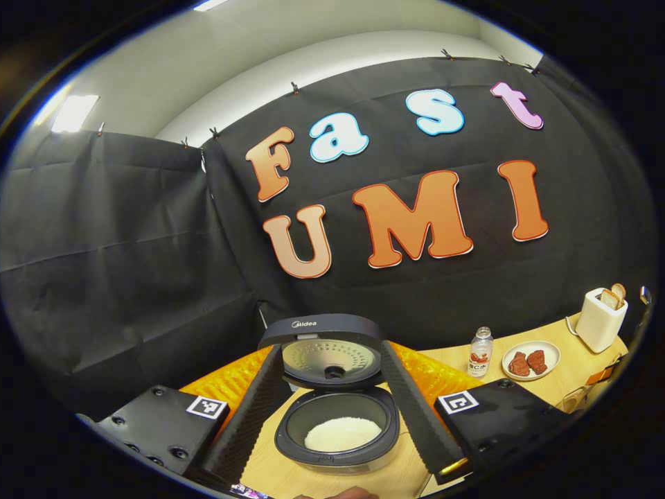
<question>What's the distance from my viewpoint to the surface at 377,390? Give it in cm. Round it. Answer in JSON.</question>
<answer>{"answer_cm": 35}</answer>
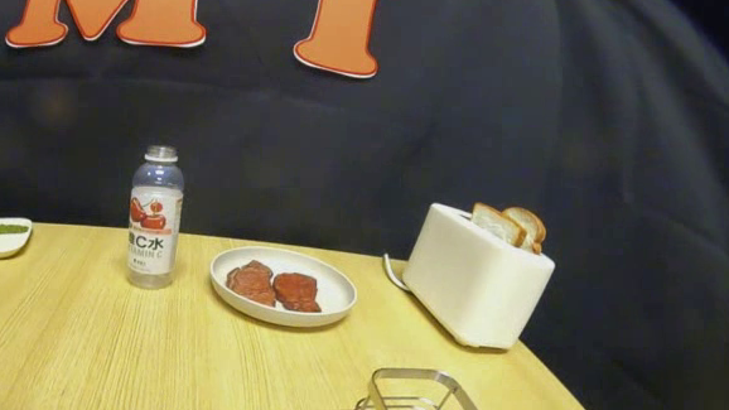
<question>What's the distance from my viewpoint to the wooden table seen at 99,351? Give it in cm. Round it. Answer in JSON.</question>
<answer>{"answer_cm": 30}</answer>
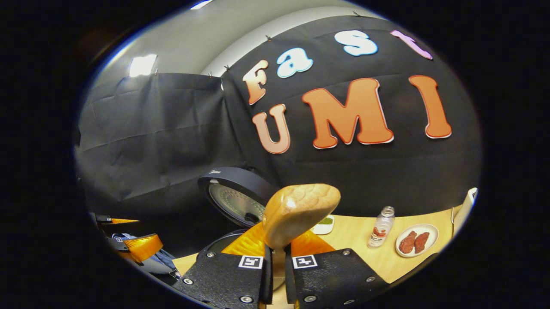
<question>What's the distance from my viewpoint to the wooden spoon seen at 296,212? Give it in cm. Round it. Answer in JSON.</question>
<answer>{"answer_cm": 7}</answer>
